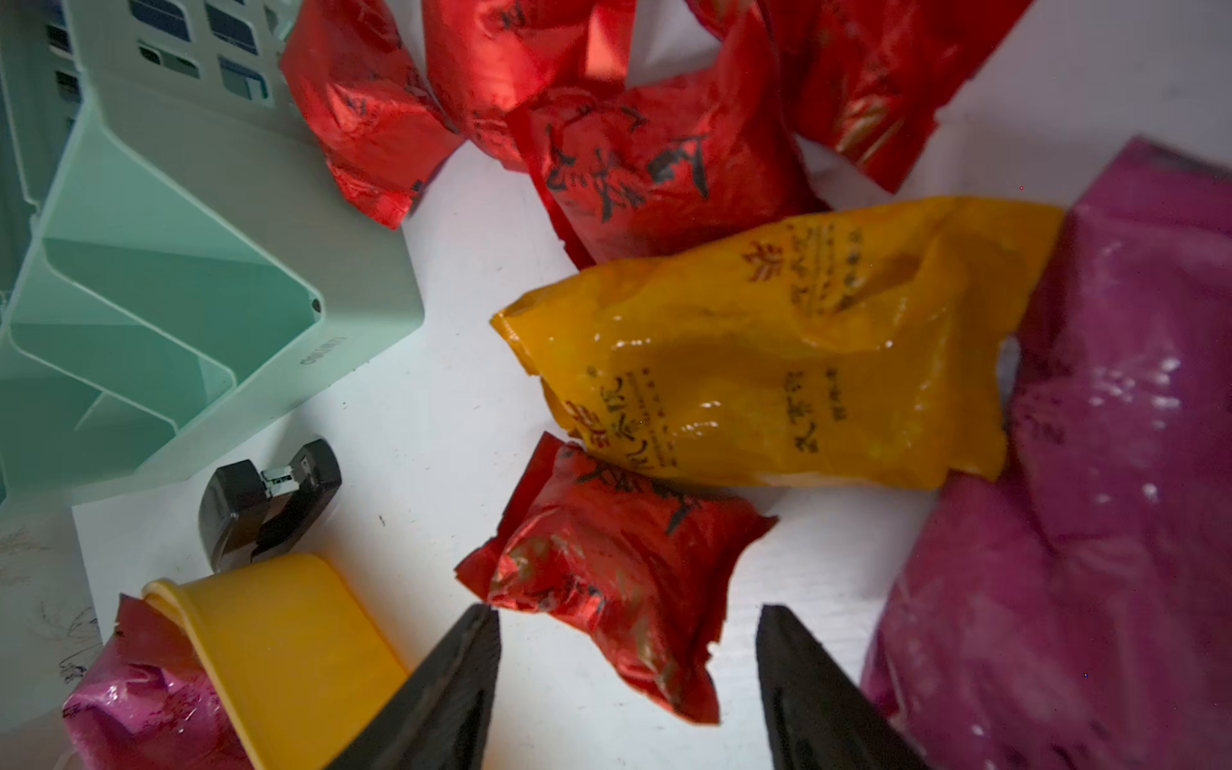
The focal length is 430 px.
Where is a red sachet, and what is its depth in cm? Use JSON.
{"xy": [609, 552], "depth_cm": 10.7}
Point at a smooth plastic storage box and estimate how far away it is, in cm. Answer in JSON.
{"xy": [207, 287], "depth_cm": 19.6}
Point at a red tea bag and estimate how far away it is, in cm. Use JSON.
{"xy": [665, 167], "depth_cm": 9.2}
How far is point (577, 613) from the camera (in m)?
0.112
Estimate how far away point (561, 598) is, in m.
0.114
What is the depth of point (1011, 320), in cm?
7.8
